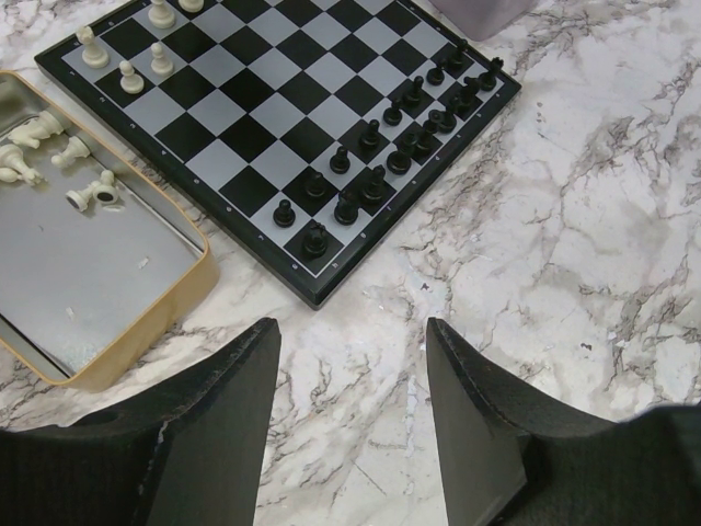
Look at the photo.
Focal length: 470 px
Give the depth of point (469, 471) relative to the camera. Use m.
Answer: 0.084 m
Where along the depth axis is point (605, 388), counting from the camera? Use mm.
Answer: 353 mm
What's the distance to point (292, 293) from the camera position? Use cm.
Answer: 34.5 cm
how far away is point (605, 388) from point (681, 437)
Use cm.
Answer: 37.4 cm
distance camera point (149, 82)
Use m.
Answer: 0.371 m
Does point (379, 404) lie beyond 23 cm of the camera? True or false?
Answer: True
